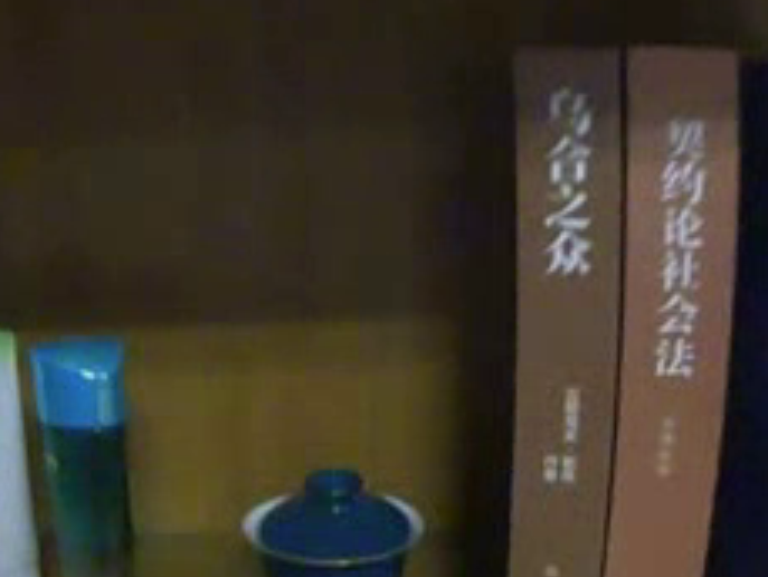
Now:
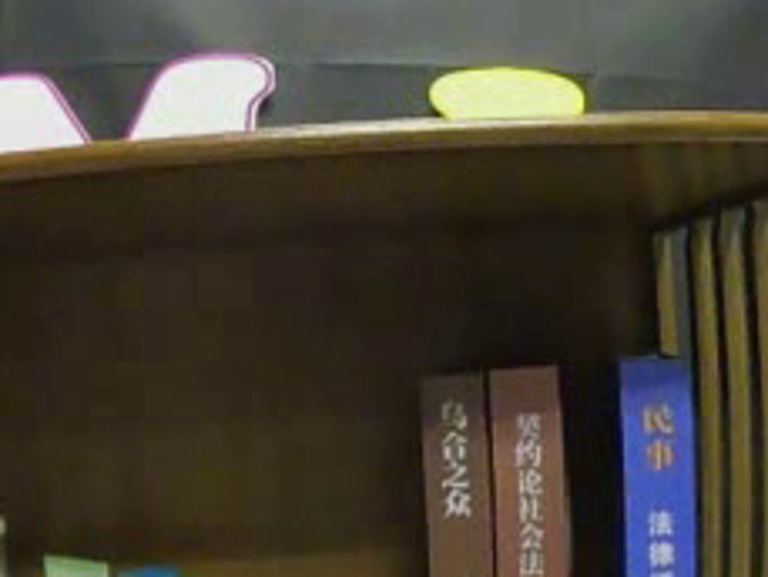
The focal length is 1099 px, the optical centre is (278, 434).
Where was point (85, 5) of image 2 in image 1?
out of view
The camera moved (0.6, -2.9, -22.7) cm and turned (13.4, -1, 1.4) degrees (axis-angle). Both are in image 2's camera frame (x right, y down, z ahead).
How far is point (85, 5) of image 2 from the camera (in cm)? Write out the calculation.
Same point in image 1: out of view, so can't triangulate
Estimated depth ~ 108.4 cm
